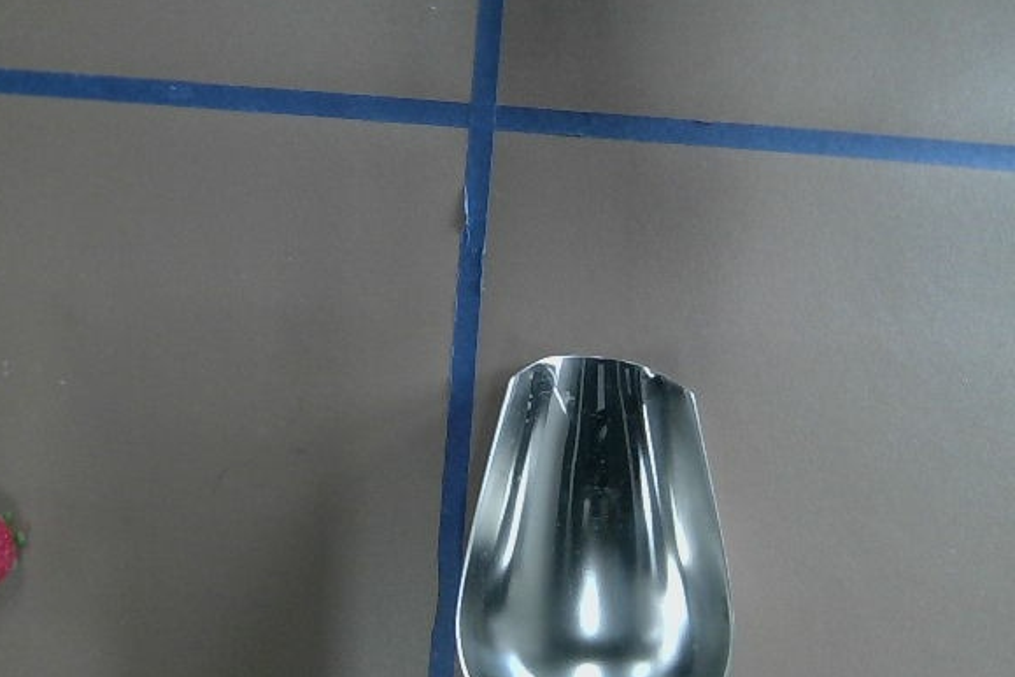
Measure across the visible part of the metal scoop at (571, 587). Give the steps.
Actual size ≈ 10.2 cm
Opposite edges: (462, 575), (730, 605)
Apparent size = sqrt((730 - 462)^2 + (605 - 575)^2) = 270 px
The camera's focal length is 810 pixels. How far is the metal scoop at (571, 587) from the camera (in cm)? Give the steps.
Depth = focal length * actual size / apparent size = 810 * 10.2 / 270 = 30.6 cm
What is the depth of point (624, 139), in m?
0.33
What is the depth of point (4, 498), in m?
0.32
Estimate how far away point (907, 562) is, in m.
0.33
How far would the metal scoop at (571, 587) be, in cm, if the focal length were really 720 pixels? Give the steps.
Depth = focal length * actual size / apparent size = 720 * 10.2 / 270 = 27.2 cm
